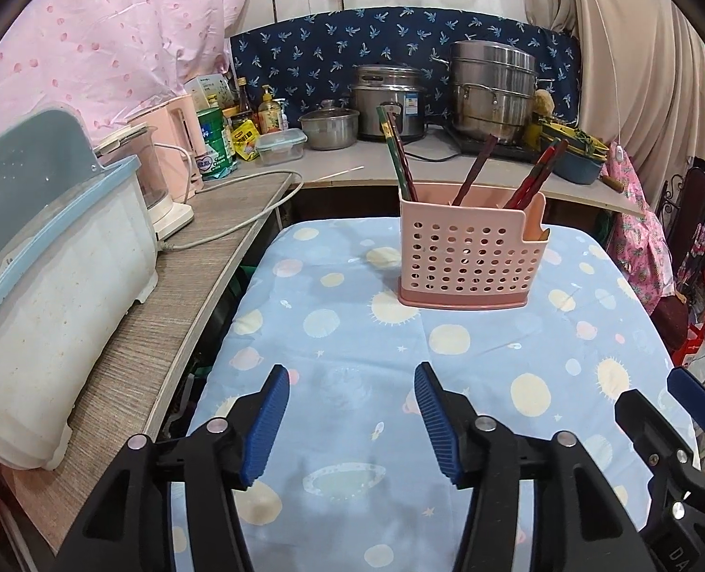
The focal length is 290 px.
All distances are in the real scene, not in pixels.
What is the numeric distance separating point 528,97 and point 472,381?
832mm

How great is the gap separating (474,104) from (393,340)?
73.9 centimetres

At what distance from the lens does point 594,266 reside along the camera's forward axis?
400mm

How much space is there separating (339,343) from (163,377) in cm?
20.4

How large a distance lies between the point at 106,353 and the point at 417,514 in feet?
1.274

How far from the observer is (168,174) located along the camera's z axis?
505mm

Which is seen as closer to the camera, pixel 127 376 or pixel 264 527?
pixel 264 527

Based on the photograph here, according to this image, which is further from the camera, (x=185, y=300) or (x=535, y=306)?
(x=535, y=306)

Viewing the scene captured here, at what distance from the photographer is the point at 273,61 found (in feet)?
2.889

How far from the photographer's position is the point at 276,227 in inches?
26.51

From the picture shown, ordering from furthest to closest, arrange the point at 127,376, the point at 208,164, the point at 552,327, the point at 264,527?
the point at 208,164, the point at 552,327, the point at 127,376, the point at 264,527

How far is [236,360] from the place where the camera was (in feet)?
1.074

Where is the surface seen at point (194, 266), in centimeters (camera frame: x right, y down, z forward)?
(-22.9, -2.9, 37.3)

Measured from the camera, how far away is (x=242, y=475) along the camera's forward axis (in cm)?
6.0

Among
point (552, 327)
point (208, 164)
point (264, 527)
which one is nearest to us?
point (264, 527)

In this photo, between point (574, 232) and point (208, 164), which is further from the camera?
point (208, 164)

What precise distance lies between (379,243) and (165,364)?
0.371 meters

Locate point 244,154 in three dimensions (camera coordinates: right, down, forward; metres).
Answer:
(-0.354, -0.438, 0.839)

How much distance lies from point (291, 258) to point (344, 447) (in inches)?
12.40

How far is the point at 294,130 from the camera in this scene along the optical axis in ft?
2.651

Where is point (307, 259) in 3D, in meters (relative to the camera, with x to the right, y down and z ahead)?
(-0.073, -0.043, 0.467)

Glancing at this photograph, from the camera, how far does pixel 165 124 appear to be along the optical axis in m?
0.447

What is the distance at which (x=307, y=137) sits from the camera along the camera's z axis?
805 millimetres
